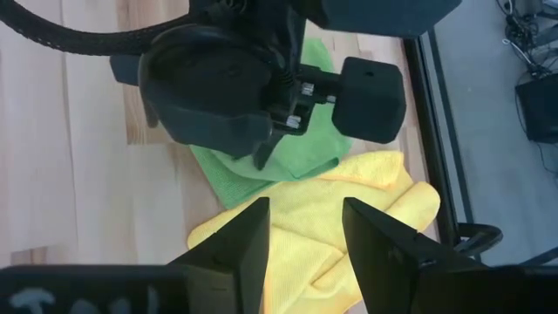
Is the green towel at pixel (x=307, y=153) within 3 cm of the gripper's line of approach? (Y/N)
N

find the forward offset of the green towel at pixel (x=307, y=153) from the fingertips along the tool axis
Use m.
0.216 m

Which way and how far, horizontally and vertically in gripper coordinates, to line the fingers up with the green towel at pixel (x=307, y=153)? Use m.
right by 0.020 m, down by 0.055 m

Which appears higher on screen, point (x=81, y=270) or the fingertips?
the fingertips

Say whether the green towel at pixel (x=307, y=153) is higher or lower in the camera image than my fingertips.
higher

